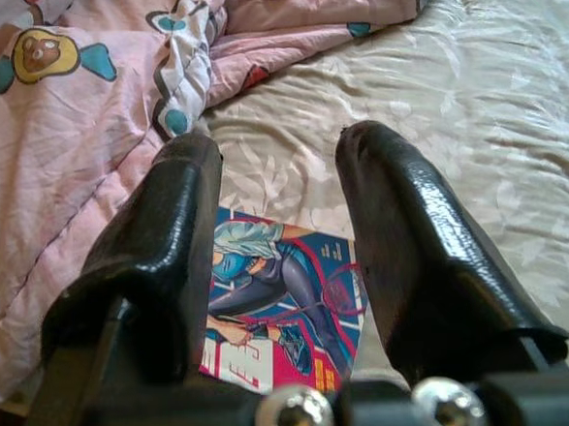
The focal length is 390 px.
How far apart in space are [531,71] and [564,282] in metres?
0.31

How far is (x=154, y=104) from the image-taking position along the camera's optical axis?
377 mm

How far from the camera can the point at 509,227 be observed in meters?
0.35

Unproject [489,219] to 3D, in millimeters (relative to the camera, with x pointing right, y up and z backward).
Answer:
(189, -6, -360)

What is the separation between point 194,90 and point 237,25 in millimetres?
143

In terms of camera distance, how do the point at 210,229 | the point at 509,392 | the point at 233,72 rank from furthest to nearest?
1. the point at 233,72
2. the point at 210,229
3. the point at 509,392

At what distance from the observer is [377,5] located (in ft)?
1.69

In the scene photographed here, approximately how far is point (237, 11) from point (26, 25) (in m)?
0.27

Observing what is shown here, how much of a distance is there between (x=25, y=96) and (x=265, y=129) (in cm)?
23.0

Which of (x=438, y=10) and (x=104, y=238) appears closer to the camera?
(x=104, y=238)

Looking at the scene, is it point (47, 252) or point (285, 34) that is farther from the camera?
point (285, 34)

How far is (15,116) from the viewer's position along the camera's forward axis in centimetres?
33.9

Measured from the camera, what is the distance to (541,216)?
0.36 m

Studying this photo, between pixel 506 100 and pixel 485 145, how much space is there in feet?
0.30

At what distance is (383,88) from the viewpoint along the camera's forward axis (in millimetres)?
469

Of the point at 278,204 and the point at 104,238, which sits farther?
the point at 278,204

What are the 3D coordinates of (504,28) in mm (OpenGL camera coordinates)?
(317, 266, -553)

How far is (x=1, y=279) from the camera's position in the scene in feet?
0.95

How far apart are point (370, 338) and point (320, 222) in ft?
0.36

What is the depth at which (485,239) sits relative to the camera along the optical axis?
0.07 meters

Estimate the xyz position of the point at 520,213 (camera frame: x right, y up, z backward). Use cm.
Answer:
(22.1, 0.0, -36.5)

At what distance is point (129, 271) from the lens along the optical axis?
0.06 meters

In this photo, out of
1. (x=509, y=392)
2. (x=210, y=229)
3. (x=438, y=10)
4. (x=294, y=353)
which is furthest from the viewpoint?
(x=438, y=10)
